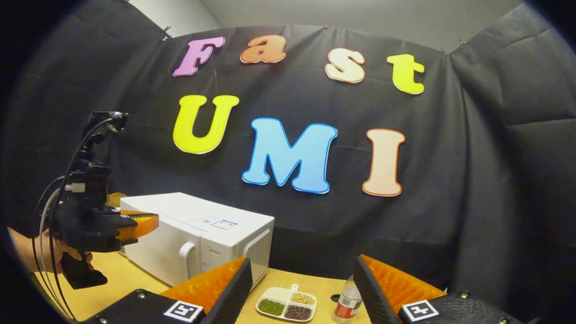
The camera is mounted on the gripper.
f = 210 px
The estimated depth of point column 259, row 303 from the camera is 41 cm.
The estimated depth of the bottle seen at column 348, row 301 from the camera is 34 cm.
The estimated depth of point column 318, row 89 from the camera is 80 cm.
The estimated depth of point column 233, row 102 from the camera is 85 cm.
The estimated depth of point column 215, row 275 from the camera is 11 cm.
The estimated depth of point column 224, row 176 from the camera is 82 cm.
